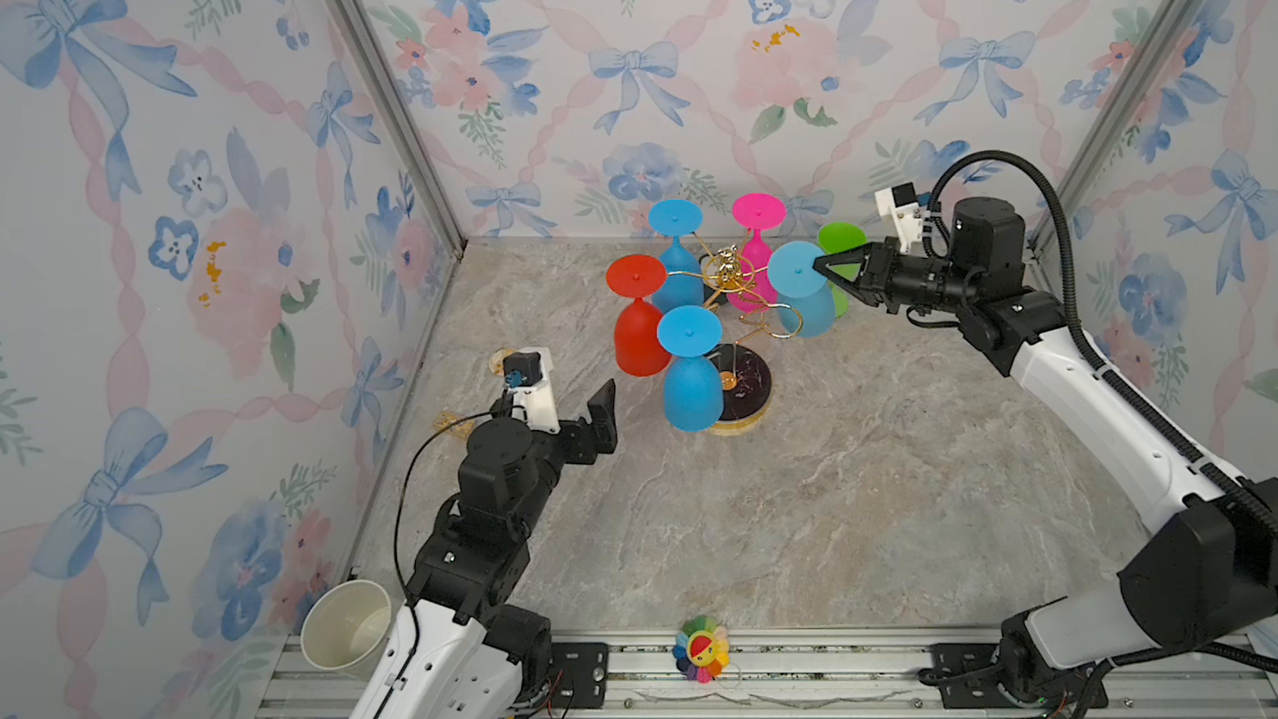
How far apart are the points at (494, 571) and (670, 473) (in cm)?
42.0
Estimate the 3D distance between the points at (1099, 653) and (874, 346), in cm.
57.2
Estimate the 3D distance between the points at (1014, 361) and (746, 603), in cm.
48.6
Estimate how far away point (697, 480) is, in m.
0.92
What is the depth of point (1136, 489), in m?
0.48
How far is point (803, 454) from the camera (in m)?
0.95
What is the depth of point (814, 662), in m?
0.78
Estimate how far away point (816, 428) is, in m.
0.98
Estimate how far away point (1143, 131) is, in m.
0.99
